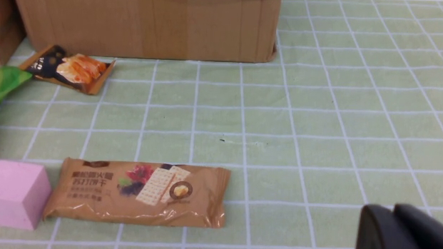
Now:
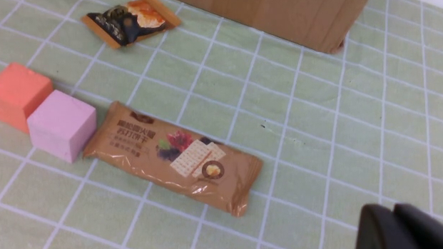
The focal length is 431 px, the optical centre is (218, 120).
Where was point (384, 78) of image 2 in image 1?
[325, 68]
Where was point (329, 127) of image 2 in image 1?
[287, 123]
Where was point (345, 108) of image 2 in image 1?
[296, 102]
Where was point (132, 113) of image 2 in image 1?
[85, 162]
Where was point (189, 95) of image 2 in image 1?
[141, 133]
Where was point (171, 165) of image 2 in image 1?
[137, 198]
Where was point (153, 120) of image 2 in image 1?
[108, 163]
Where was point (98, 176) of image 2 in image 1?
[64, 235]
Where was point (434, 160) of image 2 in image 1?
[396, 123]
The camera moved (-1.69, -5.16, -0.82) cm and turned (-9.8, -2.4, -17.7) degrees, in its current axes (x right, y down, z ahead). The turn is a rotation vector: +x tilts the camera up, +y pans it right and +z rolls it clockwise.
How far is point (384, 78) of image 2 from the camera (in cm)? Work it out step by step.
In image 1: (325, 68)
Lens distortion: small
With the camera's turn undone = (325, 68) rotated by (9.8, 2.4, 17.7) degrees = (370, 31)
Disparity in y = 31 - 78 = -47 px
Pixels from centre = 31 - 120 = -89 px
Depth = (focal length * move down - pixels from centre * move ahead) / disparity = (431 * (-5.16) - (-89) * (-0.82)) / (-47) = (-2223.96 - 72.98) / (-47) = -2296.94 / (-47) = 48.9 cm
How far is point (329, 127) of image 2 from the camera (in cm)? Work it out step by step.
In image 1: (287, 123)
Lens distortion: small
With the camera's turn undone = (287, 123) rotated by (9.8, 2.4, 17.7) degrees = (313, 74)
Disparity in y = 74 - 127 = -53 px
Pixels from centre = 74 - 120 = -46 px
Depth = (focal length * move down - pixels from centre * move ahead) / disparity = (431 * (-5.16) - (-46) * (-0.82)) / (-53) = (-2223.96 - 37.72) / (-53) = -2261.68 / (-53) = 42.7 cm
